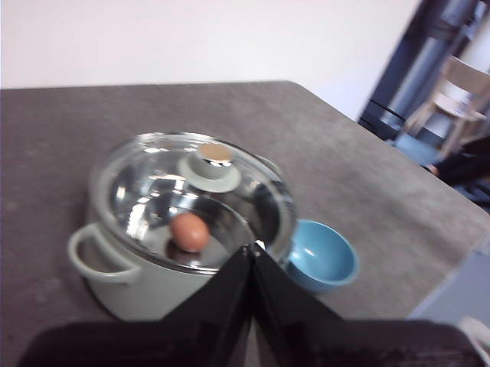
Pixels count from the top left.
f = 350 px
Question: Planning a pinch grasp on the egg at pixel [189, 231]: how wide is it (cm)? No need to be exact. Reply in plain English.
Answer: Width-wise, the egg at pixel [189, 231] comes in at 5 cm.

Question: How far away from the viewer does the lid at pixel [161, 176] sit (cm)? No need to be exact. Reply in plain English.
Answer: In camera coordinates, the lid at pixel [161, 176] has a depth of 46 cm.

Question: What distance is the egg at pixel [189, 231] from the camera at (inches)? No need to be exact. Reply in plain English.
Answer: The egg at pixel [189, 231] lies at roughly 17 in from the camera.

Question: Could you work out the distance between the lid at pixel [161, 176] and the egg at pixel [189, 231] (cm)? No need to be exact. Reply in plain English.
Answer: As the crow flies, the lid at pixel [161, 176] to the egg at pixel [189, 231] is 9 cm.

